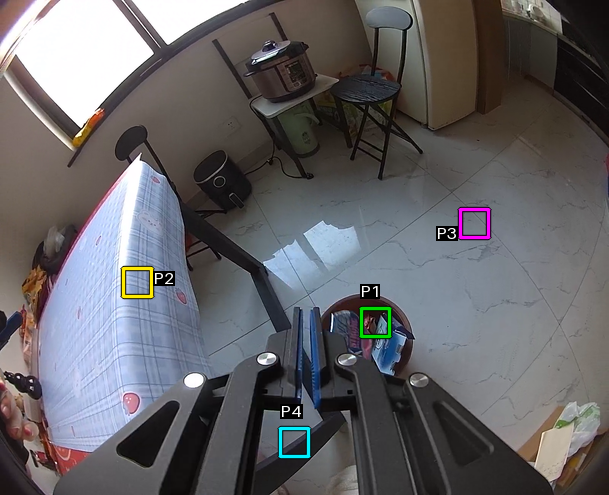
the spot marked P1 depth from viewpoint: 64.5 cm
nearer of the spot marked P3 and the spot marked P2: the spot marked P2
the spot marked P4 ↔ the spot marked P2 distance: 47.4 cm
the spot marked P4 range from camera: 41.2 cm
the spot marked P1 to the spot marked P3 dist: 62.3 cm
